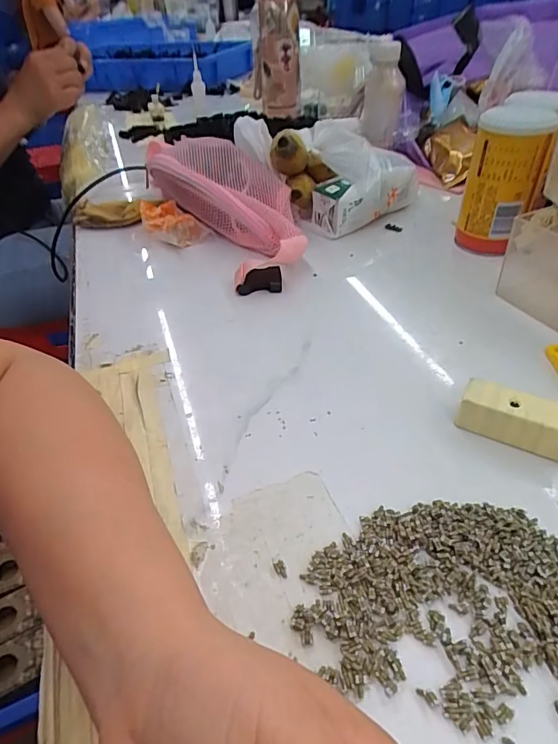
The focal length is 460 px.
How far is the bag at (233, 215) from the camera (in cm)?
53.2
